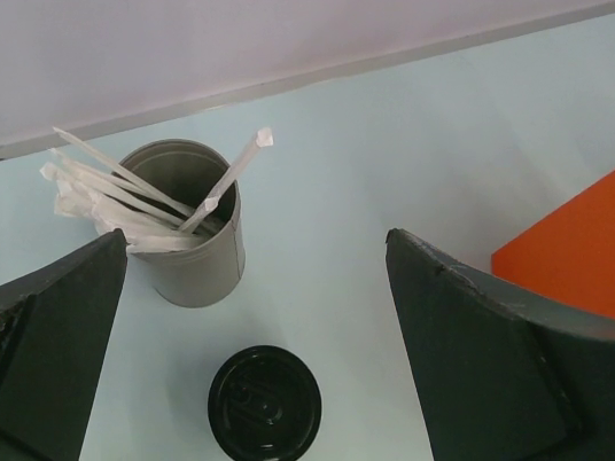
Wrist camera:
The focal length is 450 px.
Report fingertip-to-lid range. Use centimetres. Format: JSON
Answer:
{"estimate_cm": 26.8}
